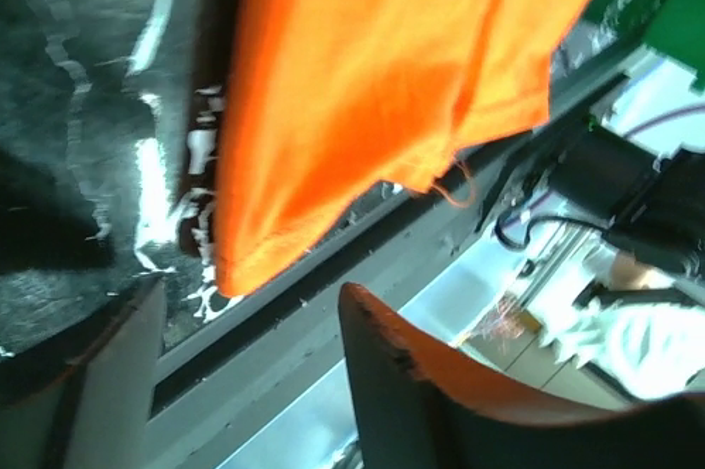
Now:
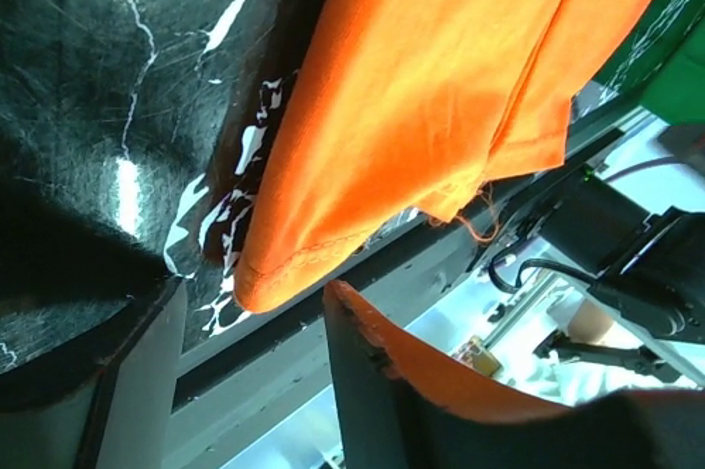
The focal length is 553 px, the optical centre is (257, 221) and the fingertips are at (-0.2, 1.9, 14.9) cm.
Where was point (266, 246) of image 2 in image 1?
[231, 237]
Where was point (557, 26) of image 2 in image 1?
out of view
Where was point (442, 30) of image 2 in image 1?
[377, 14]
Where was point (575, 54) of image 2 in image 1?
[539, 11]
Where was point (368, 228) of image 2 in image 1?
[332, 208]
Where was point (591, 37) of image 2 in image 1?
out of view
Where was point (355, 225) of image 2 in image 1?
[319, 206]
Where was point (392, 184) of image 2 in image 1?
[351, 164]
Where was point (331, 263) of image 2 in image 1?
[302, 244]
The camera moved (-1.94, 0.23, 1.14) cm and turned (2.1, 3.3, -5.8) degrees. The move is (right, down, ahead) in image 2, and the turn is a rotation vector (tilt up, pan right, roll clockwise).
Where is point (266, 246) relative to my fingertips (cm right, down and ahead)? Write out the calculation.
Same point in image 1: (231, 237)
Lens distortion: small
Without the rotation = (231, 237) rotated by (-2.1, -3.3, 5.8) degrees = (196, 253)
Parallax in x = 196 - 266 = -70 px
Pixels from centre = 196 - 257 = -61 px
Depth = (focal length * move right - pixels from centre * move ahead) / parallax = (553 * (-1.94) - (-61) * 1.14) / (-70) = (-1072.82 - (-69.54)) / (-70) = -1003.28 / (-70) = 14.3 cm
Right of the camera = (x - centre x) * depth / focal length = (266 - 257) * 14.3 / 553 = 0.2 cm
Down from the camera = (y - centre y) * depth / focal length = (246 - 221) * 14.3 / 553 = 0.6 cm
From the fingertips = (right, down, depth) - fingertips = (0.2, 0.6, 14.3) - (-0.2, 1.9, 14.9) = (0.4, -1.3, -0.6) cm
Would closing now pinch that exact spot? maybe
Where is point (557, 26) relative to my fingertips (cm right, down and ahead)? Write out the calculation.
Same point in image 1: out of view, so can't triangulate
Depth ≈ 18.0 cm
Right of the camera = (x - centre x) * depth / focal length = (557 - 257) * 18.0 / 553 = 9.8 cm
Down from the camera = (y - centre y) * depth / focal length = (26 - 221) * 18.0 / 553 = -6.3 cm
From the fingertips = (right, down, depth) - fingertips = (9.8, -6.3, 18.0) - (-0.2, 1.9, 14.9) = (10.0, -8.2, 3.1) cm
Would closing now pinch that exact spot? no
